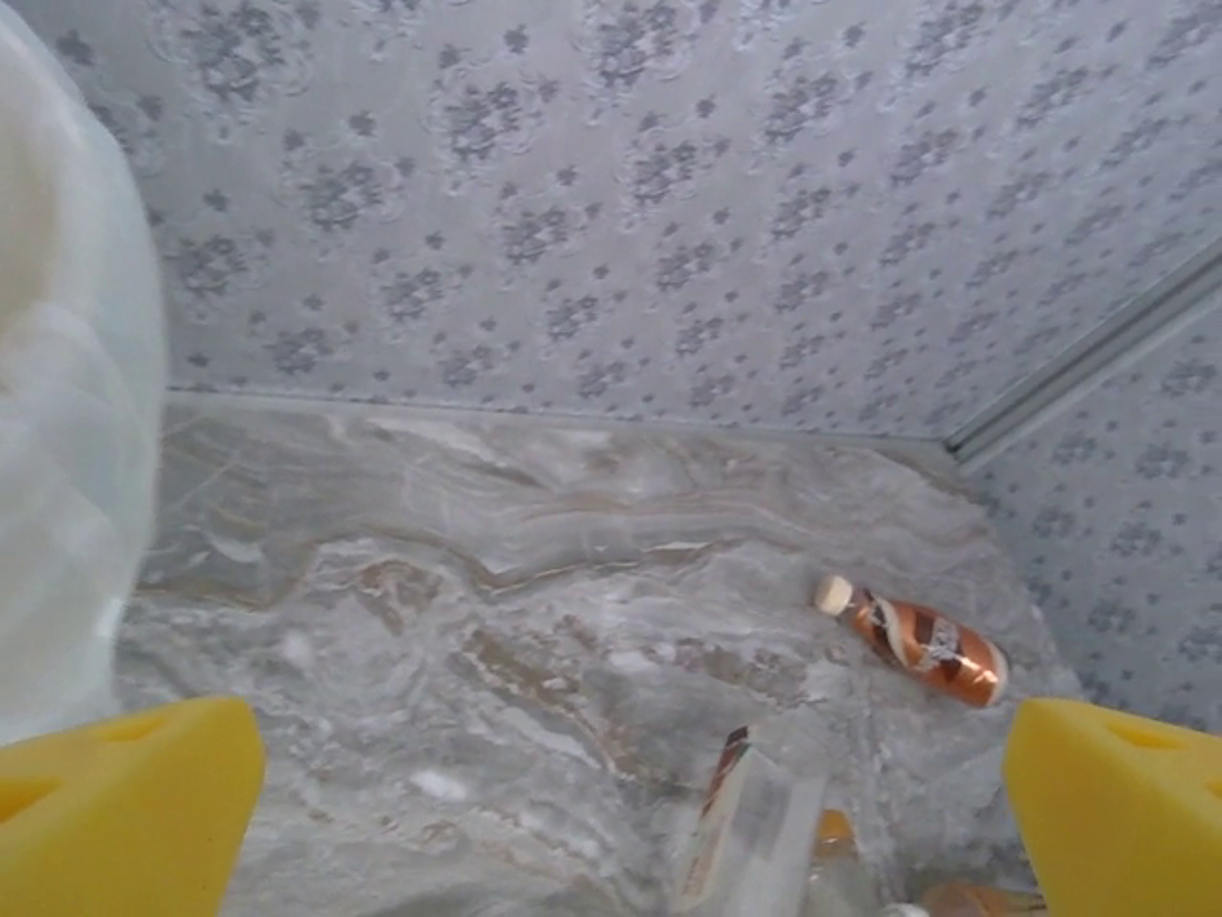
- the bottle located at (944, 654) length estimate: 0.17 metres.
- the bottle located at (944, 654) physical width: 0.05 metres.
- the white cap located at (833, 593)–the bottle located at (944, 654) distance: 0.10 metres.
